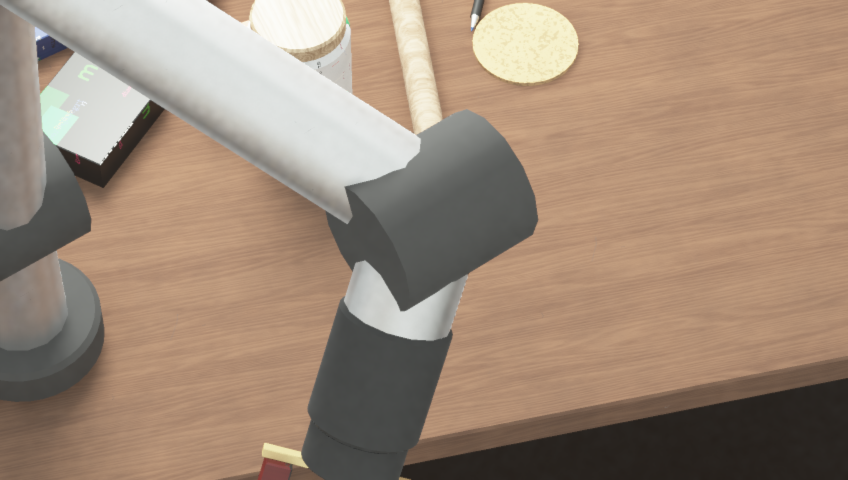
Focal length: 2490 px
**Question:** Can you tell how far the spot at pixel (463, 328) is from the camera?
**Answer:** 187 cm

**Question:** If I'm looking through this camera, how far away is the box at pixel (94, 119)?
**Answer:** 195 cm

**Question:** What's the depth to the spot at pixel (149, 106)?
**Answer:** 197 cm

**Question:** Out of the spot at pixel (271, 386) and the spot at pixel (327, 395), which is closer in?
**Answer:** the spot at pixel (327, 395)

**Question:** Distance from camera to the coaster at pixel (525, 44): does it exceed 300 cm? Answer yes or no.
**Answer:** no

